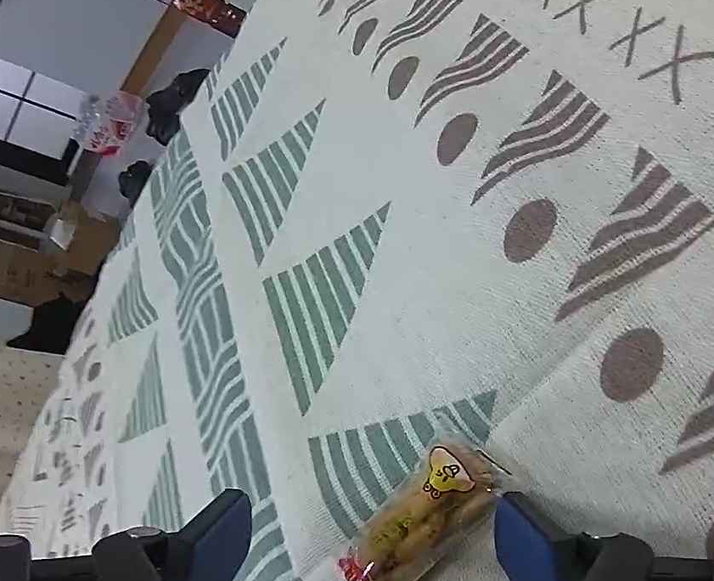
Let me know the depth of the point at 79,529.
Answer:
From where the picture was taken, the point at 79,529 is about 16.1 inches away.
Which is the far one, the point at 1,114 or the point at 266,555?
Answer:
Of the point at 1,114 and the point at 266,555, the one with the larger depth is the point at 1,114.
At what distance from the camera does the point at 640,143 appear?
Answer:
The estimated depth of the point at 640,143 from the camera is 5.5 inches.
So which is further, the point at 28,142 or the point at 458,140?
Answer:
From the camera's viewpoint, the farther of the point at 28,142 and the point at 458,140 is the point at 28,142.
